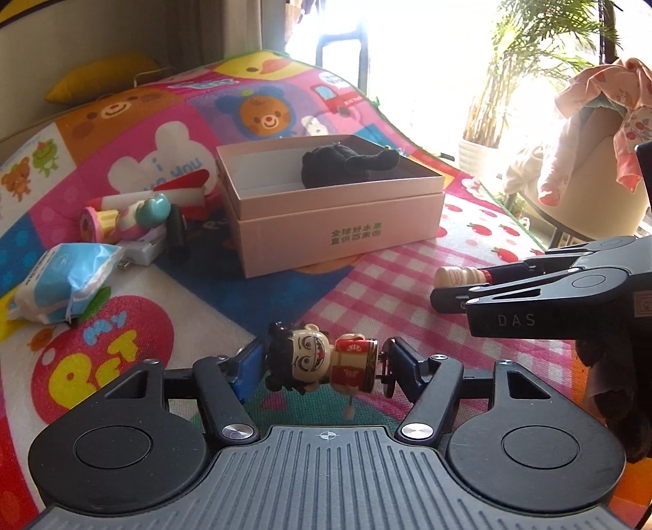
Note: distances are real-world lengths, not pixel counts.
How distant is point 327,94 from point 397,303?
0.459 metres

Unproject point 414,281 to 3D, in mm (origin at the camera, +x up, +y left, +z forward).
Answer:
(-10, -72, 244)

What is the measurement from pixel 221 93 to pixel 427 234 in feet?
1.270

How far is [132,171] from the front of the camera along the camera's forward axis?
334mm

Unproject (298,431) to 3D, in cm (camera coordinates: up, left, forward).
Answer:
(-3.6, 0.6, 6.0)

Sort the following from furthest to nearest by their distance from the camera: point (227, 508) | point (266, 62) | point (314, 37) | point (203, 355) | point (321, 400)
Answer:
1. point (314, 37)
2. point (266, 62)
3. point (203, 355)
4. point (321, 400)
5. point (227, 508)

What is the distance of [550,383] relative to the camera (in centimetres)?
15.4

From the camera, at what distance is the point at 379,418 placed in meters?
0.148

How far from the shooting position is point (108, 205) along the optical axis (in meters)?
0.287

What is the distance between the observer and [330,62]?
2.649m

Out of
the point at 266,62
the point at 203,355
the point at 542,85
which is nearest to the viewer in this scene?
the point at 203,355

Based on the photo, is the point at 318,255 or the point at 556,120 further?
the point at 556,120

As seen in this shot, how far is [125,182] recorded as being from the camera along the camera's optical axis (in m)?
0.329

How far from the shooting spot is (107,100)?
34.8 cm

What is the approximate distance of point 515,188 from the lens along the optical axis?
93.9cm

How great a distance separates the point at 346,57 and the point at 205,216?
2.918 m

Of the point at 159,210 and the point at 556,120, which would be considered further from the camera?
the point at 556,120

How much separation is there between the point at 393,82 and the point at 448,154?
847 millimetres

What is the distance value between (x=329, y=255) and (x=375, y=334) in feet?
0.294

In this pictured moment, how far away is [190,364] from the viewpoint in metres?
0.172

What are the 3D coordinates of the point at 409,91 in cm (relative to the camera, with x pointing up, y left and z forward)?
(145.9, -67.6, 213.4)

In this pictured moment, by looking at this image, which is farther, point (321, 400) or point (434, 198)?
point (434, 198)

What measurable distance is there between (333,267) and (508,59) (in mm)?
1739
